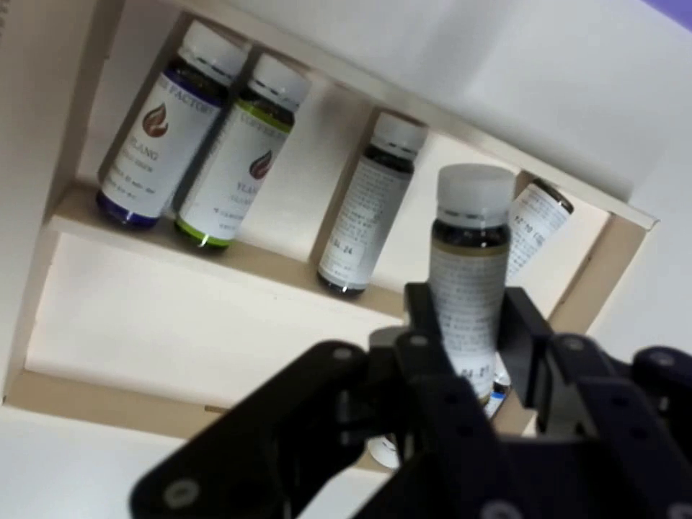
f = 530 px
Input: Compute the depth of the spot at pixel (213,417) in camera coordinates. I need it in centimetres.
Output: 26.6 cm
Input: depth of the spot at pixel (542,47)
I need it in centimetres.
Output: 23.3 cm
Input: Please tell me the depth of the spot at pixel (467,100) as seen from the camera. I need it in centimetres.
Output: 23.6 cm
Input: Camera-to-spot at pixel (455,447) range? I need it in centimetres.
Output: 8.3 cm
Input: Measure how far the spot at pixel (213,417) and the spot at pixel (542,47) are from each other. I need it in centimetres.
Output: 23.3 cm
